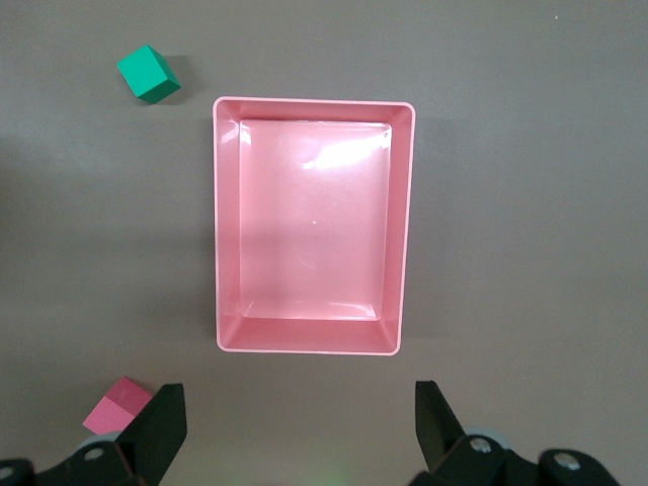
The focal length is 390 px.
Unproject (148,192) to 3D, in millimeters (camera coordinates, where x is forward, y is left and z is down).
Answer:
(575, 263, -76)

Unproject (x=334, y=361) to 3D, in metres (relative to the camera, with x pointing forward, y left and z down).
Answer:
(0.623, -0.013, 0.187)

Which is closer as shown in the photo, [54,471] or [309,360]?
[54,471]

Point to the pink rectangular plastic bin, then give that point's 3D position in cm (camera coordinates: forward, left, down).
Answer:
[225, 217], at (53.0, 13.7, -3.7)

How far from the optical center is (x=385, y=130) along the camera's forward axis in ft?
1.832

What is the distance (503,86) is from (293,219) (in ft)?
1.162

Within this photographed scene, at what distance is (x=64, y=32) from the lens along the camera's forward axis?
21.10 inches

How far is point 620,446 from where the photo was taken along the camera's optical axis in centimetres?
65.0

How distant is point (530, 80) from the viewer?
1.798 feet

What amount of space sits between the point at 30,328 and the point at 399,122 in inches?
25.26

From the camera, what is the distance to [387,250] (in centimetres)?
57.8

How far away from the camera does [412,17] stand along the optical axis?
534 millimetres

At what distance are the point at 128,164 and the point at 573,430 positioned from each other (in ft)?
2.702

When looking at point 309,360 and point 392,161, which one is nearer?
point 392,161

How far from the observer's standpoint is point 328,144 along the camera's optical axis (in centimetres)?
56.2

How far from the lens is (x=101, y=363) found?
62.3cm

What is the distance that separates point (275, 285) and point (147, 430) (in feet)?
1.585

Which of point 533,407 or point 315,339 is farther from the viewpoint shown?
point 533,407
